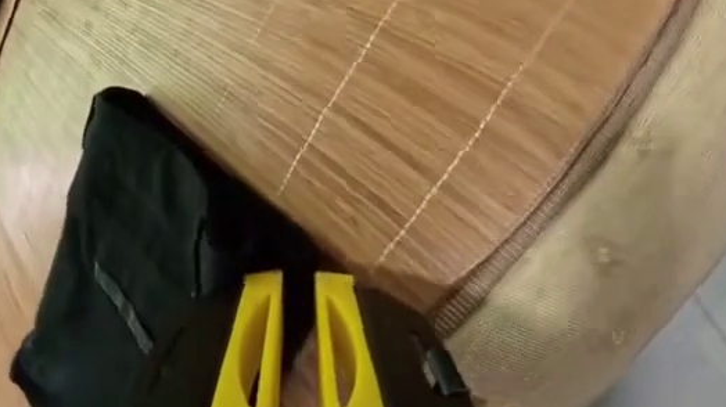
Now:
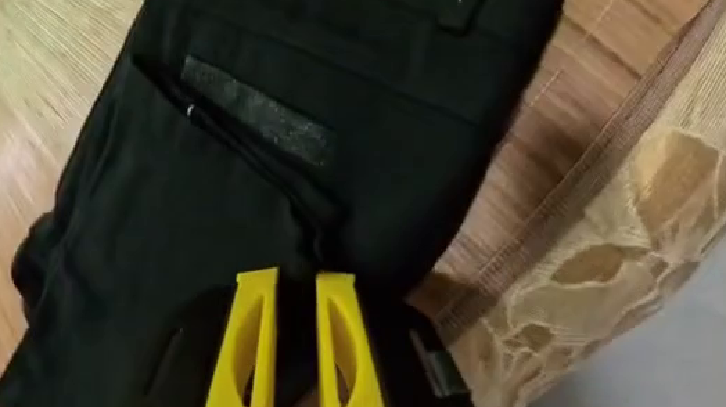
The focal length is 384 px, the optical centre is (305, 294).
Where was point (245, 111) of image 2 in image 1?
[130, 321]
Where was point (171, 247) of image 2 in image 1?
[103, 395]
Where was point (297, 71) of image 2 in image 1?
[151, 304]
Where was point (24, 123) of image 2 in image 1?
[15, 246]
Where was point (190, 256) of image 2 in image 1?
[113, 406]
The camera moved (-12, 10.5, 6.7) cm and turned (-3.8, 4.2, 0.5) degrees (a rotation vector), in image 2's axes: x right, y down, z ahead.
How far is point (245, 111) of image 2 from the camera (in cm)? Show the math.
Match in image 1: (130, 321)
Lens distortion: too large to triangulate
Estimated depth ≈ 19.8 cm
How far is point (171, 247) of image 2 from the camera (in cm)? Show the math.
Match in image 1: (103, 395)
Lens distortion: too large to triangulate
Estimated depth ≈ 24.3 cm
